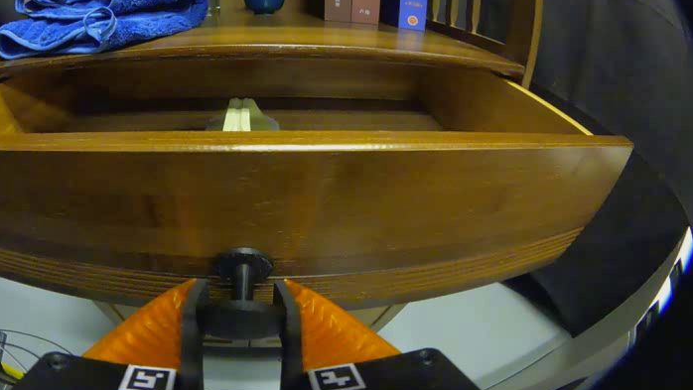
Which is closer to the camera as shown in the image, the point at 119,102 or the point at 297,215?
the point at 297,215

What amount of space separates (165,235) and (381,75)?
0.348 m

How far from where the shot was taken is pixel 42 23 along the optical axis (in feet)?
0.472

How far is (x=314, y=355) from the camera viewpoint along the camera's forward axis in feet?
0.295

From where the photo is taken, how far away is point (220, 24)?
0.284m

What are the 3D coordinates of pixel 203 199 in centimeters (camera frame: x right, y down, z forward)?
(-5.5, 0.3, 11.6)

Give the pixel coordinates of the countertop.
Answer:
(287, 38)

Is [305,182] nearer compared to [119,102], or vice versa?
[305,182]

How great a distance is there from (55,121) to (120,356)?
1.145 ft

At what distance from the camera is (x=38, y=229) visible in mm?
107

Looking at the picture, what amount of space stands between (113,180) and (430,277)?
0.174 m

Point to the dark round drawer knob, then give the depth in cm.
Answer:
(242, 269), 13.3 cm

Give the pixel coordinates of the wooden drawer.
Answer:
(252, 191)

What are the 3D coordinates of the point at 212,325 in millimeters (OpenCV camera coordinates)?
(-45, 59, 107)

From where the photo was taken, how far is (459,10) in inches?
13.76

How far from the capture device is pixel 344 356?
9.0 cm

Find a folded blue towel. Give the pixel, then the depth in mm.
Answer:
(97, 17), 155 mm

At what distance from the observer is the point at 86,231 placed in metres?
0.114

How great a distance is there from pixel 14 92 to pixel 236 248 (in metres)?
0.288

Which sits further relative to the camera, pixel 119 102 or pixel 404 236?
pixel 119 102

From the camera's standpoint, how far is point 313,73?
364 mm
